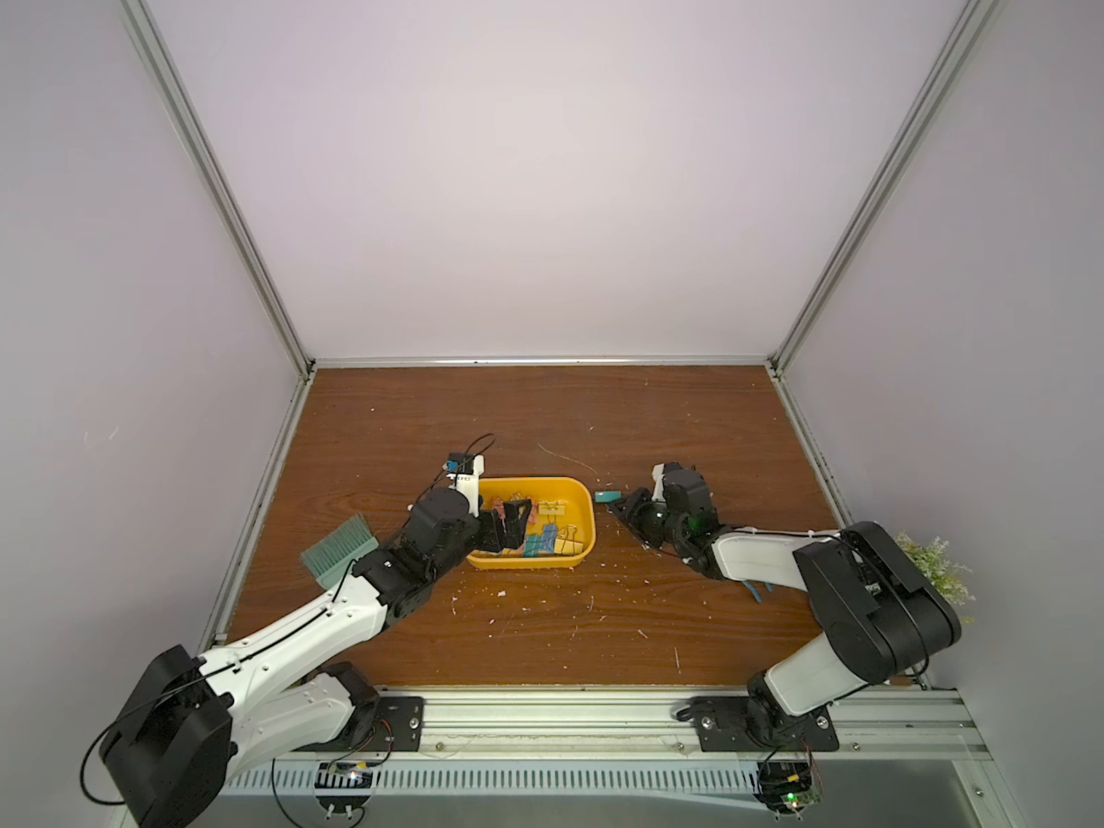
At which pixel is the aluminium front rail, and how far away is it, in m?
(954, 727), 0.751 m
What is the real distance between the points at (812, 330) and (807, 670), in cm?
84.1
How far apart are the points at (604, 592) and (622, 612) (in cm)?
4.3
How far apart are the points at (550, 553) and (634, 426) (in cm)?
36.3
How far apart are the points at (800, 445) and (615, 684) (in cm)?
66.3
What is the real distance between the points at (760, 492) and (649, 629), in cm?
38.2
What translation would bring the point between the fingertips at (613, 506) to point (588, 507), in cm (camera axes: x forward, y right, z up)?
-3.7, -5.4, 0.5
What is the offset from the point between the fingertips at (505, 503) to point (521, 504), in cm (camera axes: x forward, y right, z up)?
-6.2, 2.6, 1.1
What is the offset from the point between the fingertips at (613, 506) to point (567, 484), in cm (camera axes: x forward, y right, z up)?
-0.9, -8.9, 4.2
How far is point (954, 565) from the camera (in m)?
0.728
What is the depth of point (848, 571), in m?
0.480
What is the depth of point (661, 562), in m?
0.912
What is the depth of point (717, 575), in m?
0.679
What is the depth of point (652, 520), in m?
0.825
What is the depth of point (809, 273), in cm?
108.5
